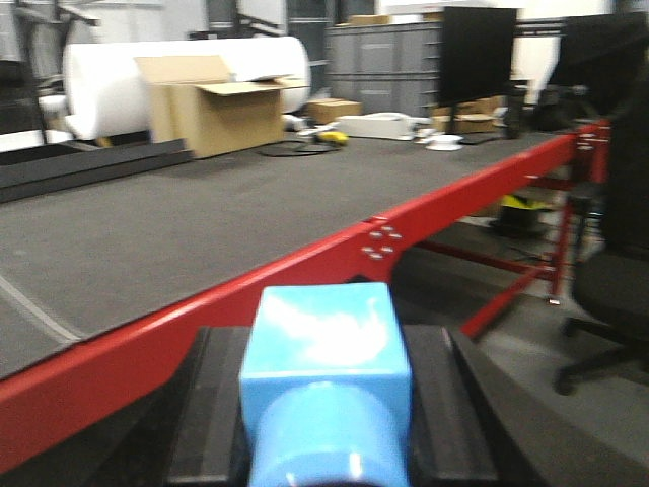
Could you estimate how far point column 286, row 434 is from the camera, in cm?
Close to 8.3 centimetres.
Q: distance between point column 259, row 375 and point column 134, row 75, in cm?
That's roughly 202.8 centimetres.
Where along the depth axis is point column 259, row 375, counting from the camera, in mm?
I'd say 93 millimetres.
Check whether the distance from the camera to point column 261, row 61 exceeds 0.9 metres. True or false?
True.
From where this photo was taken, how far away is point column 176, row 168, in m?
1.623 metres or so.
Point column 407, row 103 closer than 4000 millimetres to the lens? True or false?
True.
